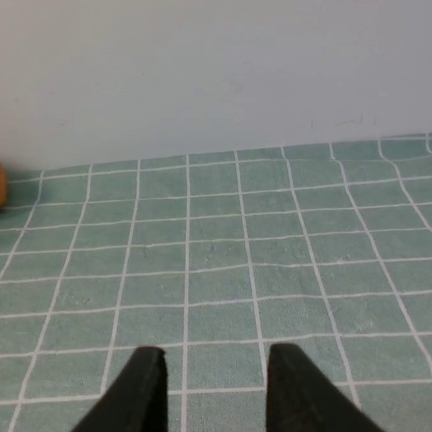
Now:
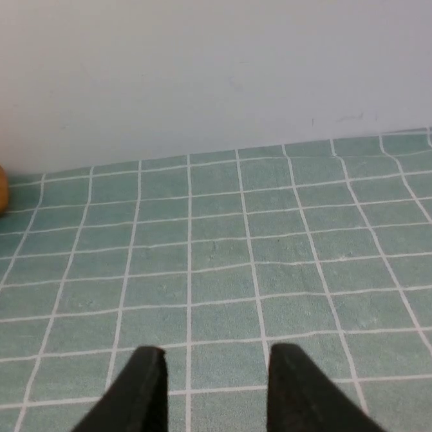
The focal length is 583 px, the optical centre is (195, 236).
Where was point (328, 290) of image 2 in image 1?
[325, 293]
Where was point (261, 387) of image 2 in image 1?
[257, 388]
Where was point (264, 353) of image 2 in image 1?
[261, 355]
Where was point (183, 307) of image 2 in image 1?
[180, 307]
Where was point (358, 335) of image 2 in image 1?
[354, 338]
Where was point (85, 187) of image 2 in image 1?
[84, 184]
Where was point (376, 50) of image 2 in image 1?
[377, 55]
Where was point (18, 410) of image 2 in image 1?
[13, 406]
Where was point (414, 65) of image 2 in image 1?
[414, 71]
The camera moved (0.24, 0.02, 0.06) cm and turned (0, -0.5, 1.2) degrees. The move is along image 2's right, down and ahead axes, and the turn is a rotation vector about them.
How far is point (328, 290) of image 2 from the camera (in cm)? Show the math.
In image 1: (325, 293)
Lens distortion: small
With the camera's turn undone = (325, 293) rotated by (0, 0.5, -1.2) degrees = (332, 290)
Parallax in x = 332 − 328 = 4 px, too small to triangulate
Depth ≈ 39.0 cm
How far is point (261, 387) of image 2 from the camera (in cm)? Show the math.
In image 1: (257, 388)
Lens distortion: small
With the camera's turn undone = (257, 388) rotated by (0, 0.5, -1.2) degrees = (265, 387)
Parallax in x = 265 − 261 = 4 px, too small to triangulate
Depth ≈ 32.3 cm
